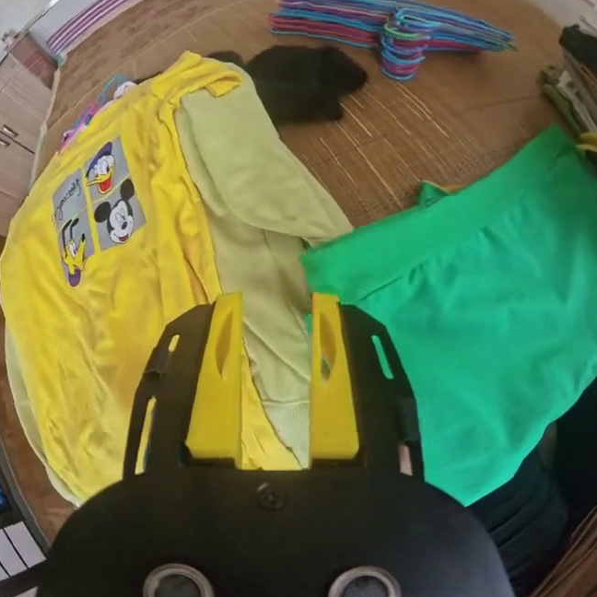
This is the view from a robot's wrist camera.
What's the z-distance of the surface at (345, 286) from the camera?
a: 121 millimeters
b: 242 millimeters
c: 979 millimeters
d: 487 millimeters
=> b
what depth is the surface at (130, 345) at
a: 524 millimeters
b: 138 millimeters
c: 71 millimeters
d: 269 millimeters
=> d
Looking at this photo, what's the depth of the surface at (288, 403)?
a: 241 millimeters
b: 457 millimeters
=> a
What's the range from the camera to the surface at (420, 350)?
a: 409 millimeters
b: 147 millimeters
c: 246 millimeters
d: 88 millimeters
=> c
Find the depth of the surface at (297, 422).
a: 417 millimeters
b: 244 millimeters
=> b
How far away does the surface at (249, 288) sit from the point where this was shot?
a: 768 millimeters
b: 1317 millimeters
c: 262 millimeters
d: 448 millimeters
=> c
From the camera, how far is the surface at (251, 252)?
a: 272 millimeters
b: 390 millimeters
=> a
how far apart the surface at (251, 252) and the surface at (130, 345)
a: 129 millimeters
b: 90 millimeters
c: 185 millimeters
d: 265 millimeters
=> c
